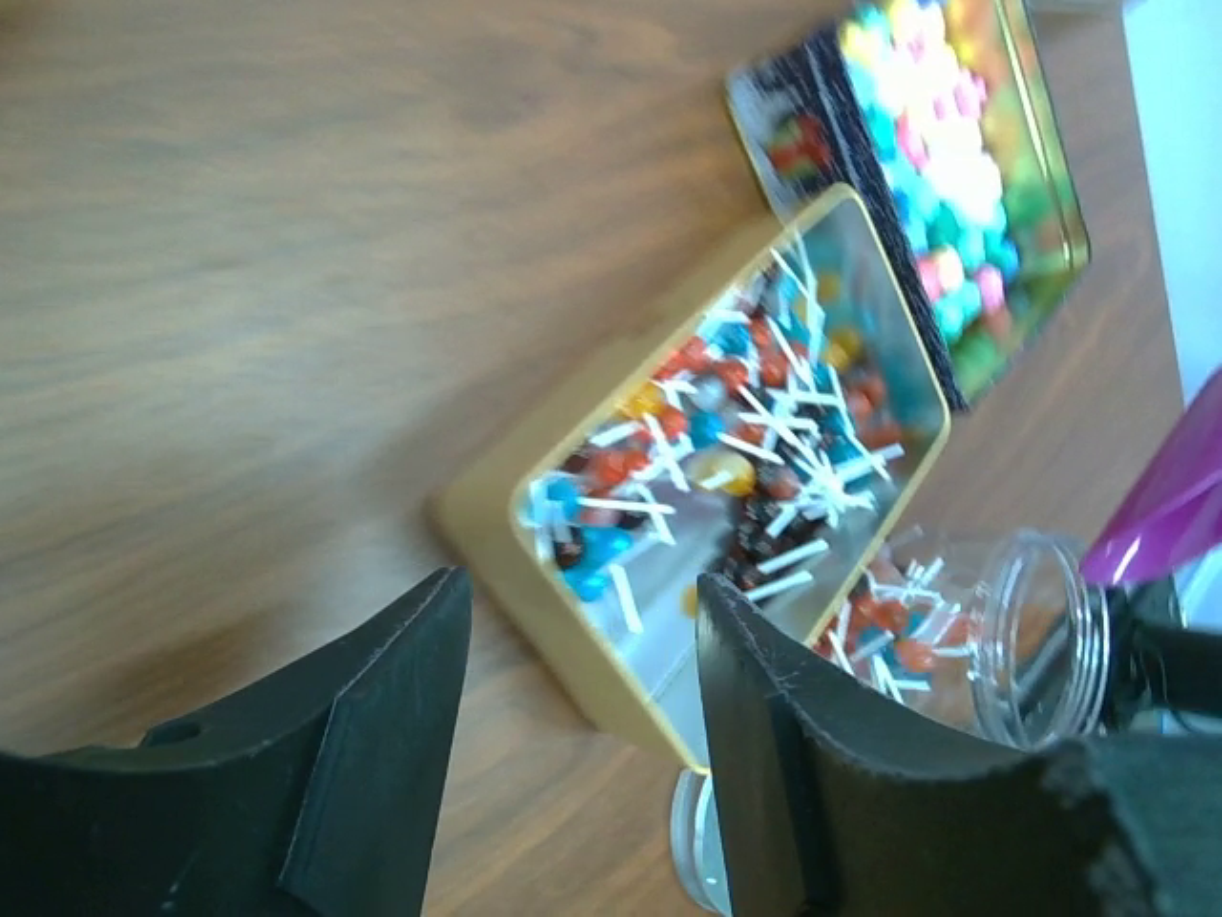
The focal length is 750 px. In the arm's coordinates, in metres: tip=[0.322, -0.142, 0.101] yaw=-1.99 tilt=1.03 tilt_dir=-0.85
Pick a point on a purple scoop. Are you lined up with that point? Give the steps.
Purple scoop: at (1169, 520)
Spot straight below the gripper: (414, 557)
Offset right in the picture ~ 0.231 m
Offset up in the picture ~ 0.012 m
Picture right, in the arm's axes = (cos(yaw), sin(yaw)) = (cos(-1.99), sin(-1.99)) = (-0.407, -0.913)
Picture up, in the arm's axes = (-sin(yaw), cos(yaw)) = (0.913, -0.407)
Move = offset right * picture right + offset up * picture up = 0.231 * (-0.407, -0.913) + 0.012 * (0.913, -0.407) = (-0.083, -0.216) m
New position = tip + move = (0.322, -0.142) + (-0.083, -0.216) = (0.239, -0.358) m
Distance to move = sqrt((-0.083)**2 + (-0.216)**2) = 0.231 m
Lined up (within 0.02 m)? 0.231 >= 0.02, so no
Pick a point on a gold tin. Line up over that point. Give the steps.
Gold tin: at (638, 692)
Spot straight below the gripper: (414, 557)
Offset right in the picture ~ 0.053 m
Offset up in the picture ~ -0.038 m
Picture right, in the arm's axes = (cos(yaw), sin(yaw)) = (cos(-1.99), sin(-1.99)) = (-0.407, -0.913)
Picture up, in the arm's axes = (-sin(yaw), cos(yaw)) = (0.913, -0.407)
Move = offset right * picture right + offset up * picture up = 0.053 * (-0.407, -0.913) + (-0.038) * (0.913, -0.407) = (-0.056, -0.033) m
New position = tip + move = (0.322, -0.142) + (-0.056, -0.033) = (0.266, -0.175) m
Distance to move = sqrt((-0.056)**2 + (-0.033)**2) = 0.065 m
Already lined up (within 0.02 m)? 0.065 >= 0.02, so no
